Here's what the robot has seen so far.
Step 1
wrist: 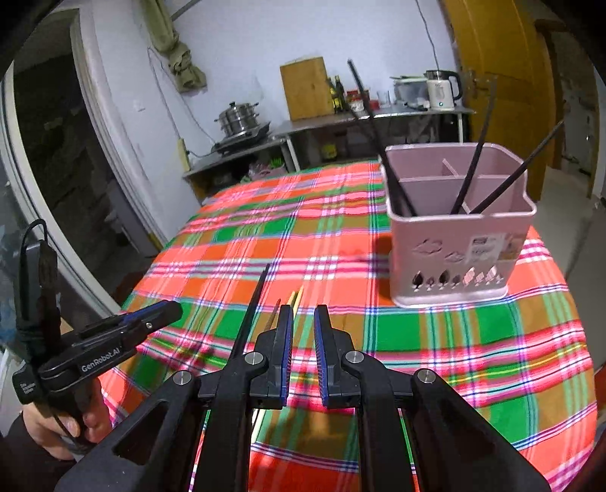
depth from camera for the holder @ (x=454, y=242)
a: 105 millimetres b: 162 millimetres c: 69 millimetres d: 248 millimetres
b
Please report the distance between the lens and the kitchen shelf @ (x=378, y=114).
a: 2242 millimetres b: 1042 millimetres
b
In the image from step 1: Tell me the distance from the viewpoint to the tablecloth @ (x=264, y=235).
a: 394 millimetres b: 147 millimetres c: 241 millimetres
a
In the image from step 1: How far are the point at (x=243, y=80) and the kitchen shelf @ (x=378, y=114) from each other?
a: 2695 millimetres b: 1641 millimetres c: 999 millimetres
c
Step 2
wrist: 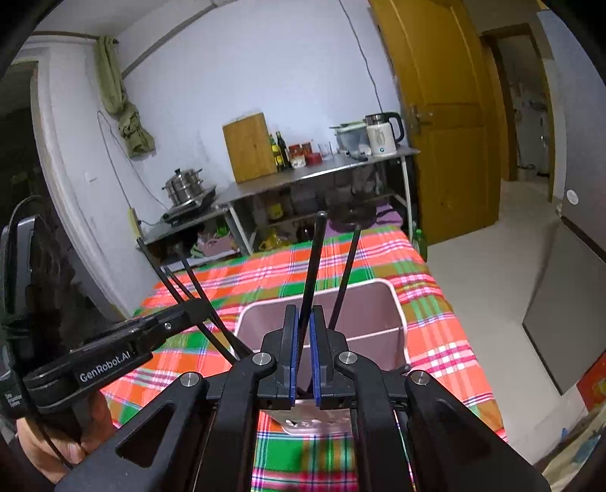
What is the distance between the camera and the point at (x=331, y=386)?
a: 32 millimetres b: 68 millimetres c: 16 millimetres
b
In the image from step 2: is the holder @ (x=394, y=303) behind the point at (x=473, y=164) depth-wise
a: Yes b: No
b
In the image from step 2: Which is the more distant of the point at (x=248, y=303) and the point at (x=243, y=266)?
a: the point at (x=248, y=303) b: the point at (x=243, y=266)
b
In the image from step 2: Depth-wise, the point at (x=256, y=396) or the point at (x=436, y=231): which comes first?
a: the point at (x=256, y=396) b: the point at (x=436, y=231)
a
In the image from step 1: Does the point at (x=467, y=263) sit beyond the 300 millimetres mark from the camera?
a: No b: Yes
a
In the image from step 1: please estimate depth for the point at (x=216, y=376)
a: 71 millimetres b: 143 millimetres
a
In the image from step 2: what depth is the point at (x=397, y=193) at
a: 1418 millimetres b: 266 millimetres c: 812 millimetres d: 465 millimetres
a
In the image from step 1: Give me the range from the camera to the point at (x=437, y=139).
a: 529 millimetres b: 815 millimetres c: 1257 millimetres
c
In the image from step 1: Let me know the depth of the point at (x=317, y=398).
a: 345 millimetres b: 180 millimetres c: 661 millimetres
b
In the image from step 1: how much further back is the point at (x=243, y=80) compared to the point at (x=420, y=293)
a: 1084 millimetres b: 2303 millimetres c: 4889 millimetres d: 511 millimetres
a
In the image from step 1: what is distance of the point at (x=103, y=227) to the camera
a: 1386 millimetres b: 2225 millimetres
b
